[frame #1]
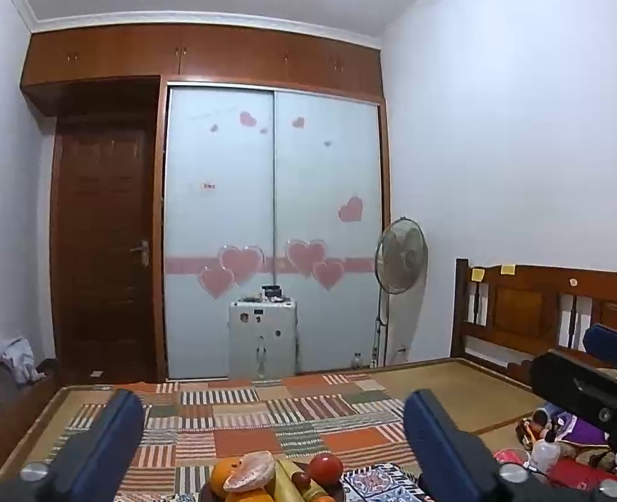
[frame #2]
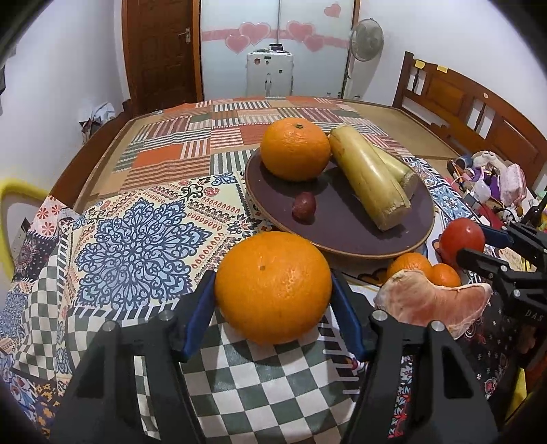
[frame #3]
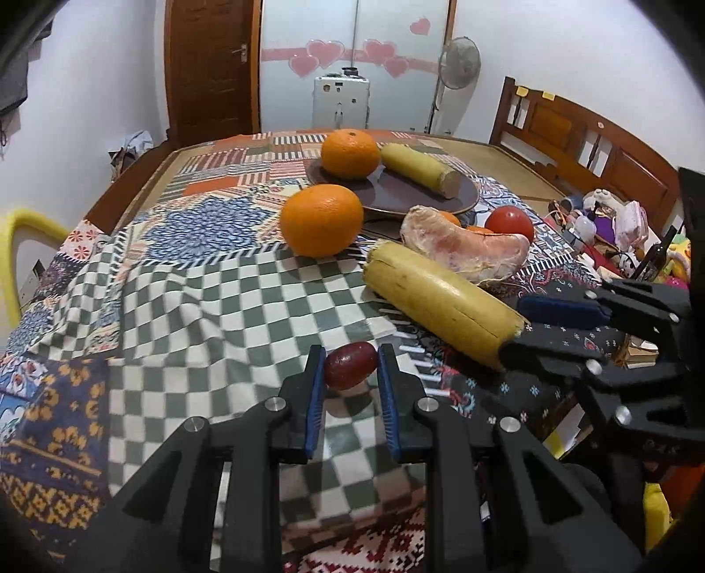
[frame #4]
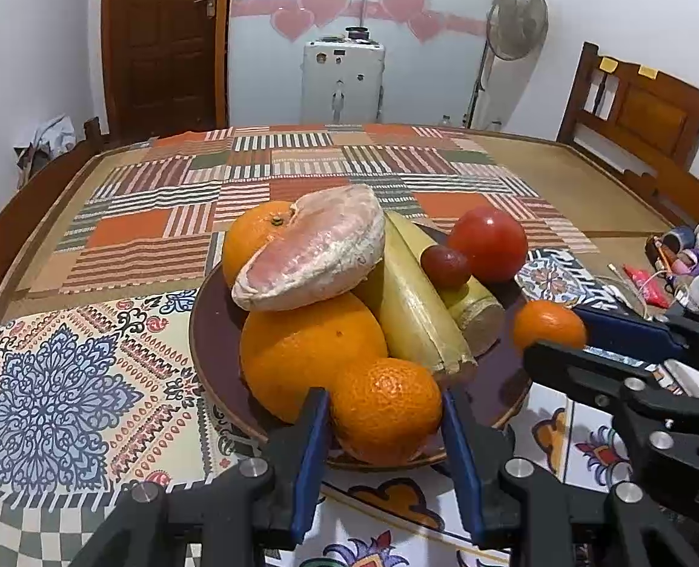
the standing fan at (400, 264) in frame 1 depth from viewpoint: 2.08 meters
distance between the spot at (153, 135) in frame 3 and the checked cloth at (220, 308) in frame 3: 2.67 meters
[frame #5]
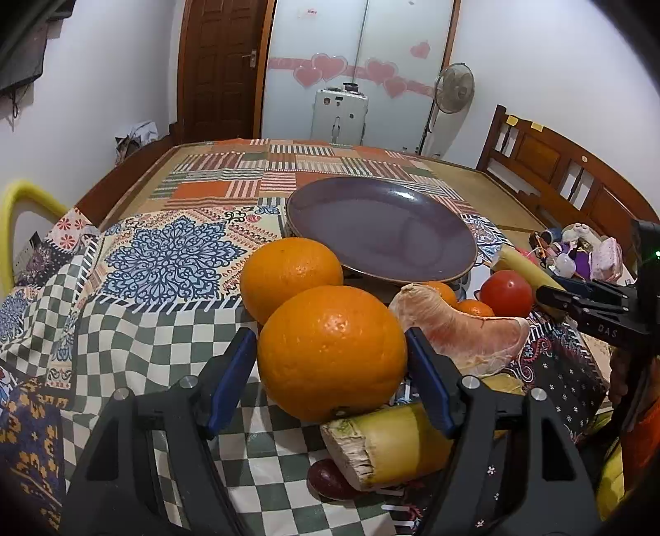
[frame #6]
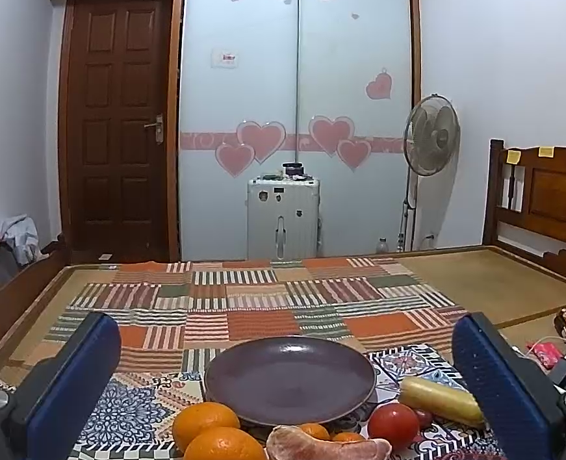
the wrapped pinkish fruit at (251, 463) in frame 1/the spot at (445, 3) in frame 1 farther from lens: the spot at (445, 3) in frame 1
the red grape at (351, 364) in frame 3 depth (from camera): 0.11 meters
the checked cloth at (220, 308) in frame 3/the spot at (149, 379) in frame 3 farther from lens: the checked cloth at (220, 308) in frame 3
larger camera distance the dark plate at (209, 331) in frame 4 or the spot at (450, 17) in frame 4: the spot at (450, 17) in frame 4
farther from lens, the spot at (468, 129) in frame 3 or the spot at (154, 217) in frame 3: the spot at (468, 129) in frame 3
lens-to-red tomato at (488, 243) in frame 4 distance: 0.20 meters
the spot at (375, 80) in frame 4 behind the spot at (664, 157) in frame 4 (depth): 0.58 meters
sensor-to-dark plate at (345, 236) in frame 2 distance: 0.16 meters
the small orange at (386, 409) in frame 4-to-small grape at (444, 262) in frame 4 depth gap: 0.08 meters
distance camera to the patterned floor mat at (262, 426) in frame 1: 1.08 meters
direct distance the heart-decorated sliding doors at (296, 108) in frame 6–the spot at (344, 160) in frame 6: 0.43 meters
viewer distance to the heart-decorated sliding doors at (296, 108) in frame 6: 2.28 meters
